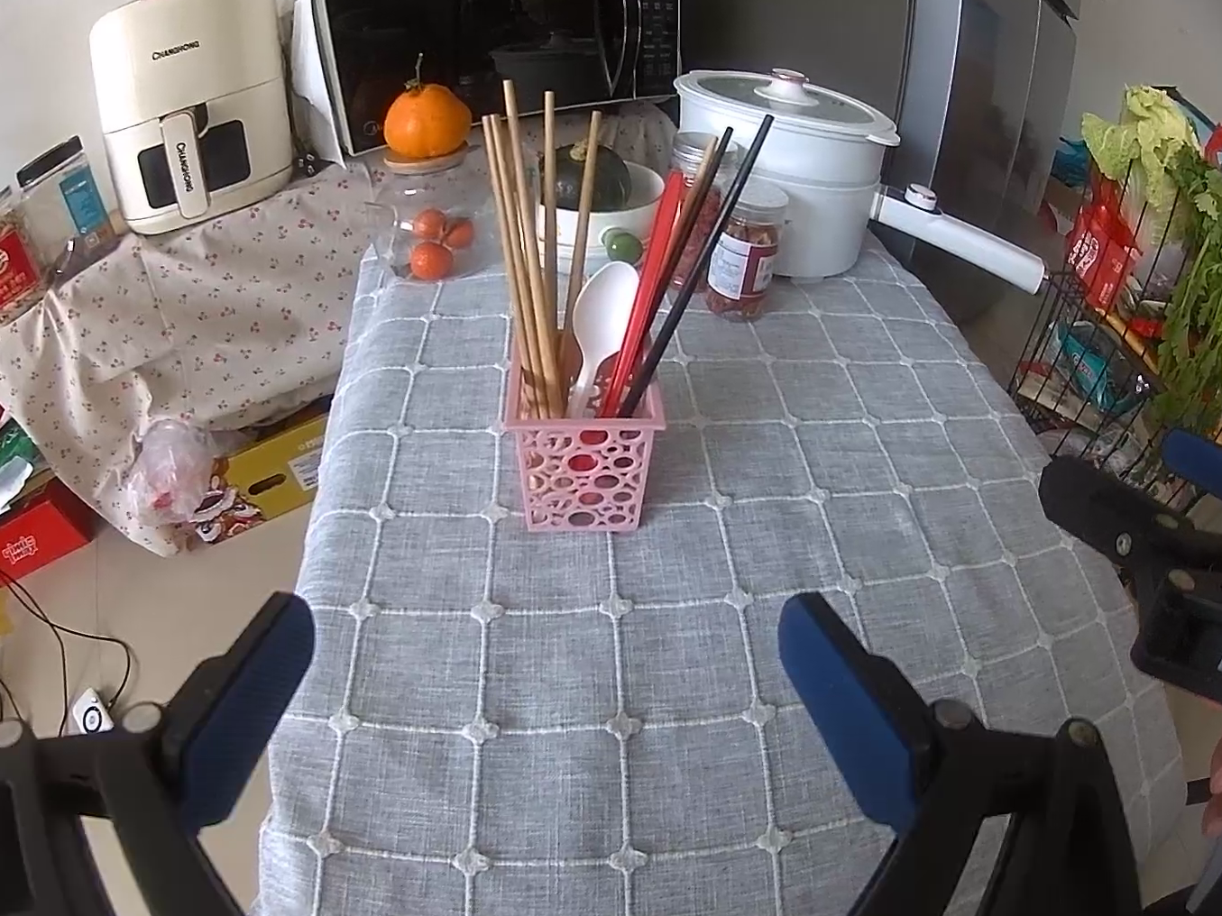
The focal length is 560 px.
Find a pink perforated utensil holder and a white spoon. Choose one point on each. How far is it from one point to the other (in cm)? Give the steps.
Pink perforated utensil holder: pixel (580, 471), depth ≈ 29.0 cm
White spoon: pixel (605, 304), depth ≈ 28.7 cm
Difference in the image plane ≈ 8.9 cm
Depth difference = 29.0 − 28.7 = 0.3 cm
Straight-line distance = √(difference in the image plane² + depth difference²) = √(8.9² + 0.3²) = 8.9 cm
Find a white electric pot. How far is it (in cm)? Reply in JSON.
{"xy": [826, 145], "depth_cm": 38.6}
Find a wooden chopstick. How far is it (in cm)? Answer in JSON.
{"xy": [546, 320], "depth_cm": 27.6}
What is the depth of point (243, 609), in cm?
63.0
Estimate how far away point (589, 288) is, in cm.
28.3
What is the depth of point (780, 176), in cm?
42.2
